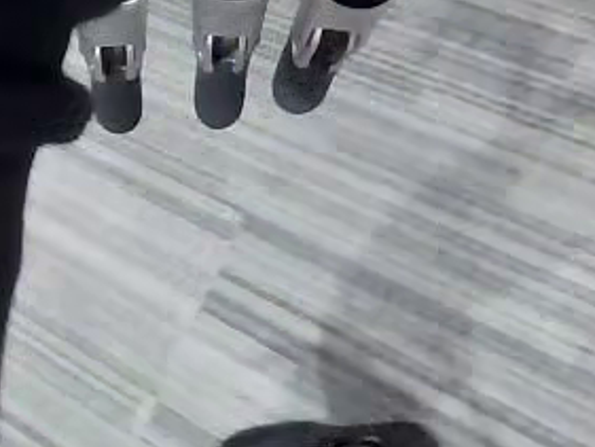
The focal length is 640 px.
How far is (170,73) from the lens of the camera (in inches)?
23.67

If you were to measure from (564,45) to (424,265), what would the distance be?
0.200m

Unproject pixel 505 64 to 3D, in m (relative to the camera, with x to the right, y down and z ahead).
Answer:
(0.160, -0.127, 0.568)

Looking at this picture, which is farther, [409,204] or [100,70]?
[409,204]

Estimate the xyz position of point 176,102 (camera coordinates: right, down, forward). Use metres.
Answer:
(-0.112, -0.115, 0.598)

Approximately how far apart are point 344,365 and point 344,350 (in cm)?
1.3

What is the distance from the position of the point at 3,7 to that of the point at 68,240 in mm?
595

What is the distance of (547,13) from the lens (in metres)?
0.567

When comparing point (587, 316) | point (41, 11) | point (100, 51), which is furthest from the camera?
point (587, 316)

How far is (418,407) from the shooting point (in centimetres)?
55.4

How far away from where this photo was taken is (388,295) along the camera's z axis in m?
0.562

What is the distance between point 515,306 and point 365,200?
0.463 feet

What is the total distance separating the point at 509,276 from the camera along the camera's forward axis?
555 mm

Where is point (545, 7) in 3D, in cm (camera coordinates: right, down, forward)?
(18.9, -17.0, 56.8)

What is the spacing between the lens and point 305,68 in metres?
0.187

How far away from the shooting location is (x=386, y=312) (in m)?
0.561

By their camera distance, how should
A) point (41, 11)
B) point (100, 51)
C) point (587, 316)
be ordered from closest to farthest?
point (41, 11) → point (100, 51) → point (587, 316)

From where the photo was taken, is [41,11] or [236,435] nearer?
[41,11]

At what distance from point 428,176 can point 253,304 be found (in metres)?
0.181

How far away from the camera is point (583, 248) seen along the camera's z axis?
1.813 ft

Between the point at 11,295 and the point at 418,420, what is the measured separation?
535 mm

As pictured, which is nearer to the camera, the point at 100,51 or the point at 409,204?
the point at 100,51

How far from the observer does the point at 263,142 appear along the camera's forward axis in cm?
58.4
